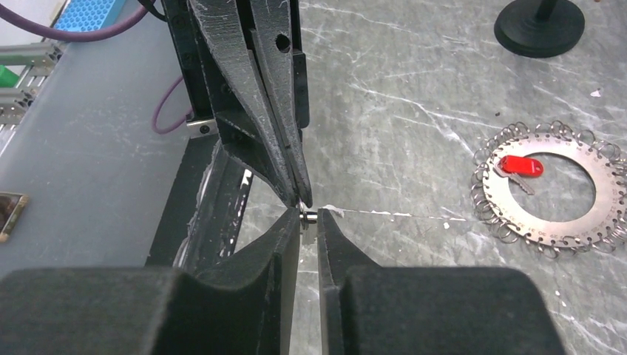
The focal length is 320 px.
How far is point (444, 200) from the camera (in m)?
0.384
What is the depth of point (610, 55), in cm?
41.9
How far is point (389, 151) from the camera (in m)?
0.426
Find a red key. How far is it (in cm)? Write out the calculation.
Position in the image: (519, 166)
Endpoints: (499, 162), (543, 169)
Size in pixels = √((543 − 499)² + (169 − 162)²) = 45 px
Actual size ≈ 5.0 cm
Depth = focal length × actual size / size in pixels = 320 × 5.0 / 45 = 35.6 cm
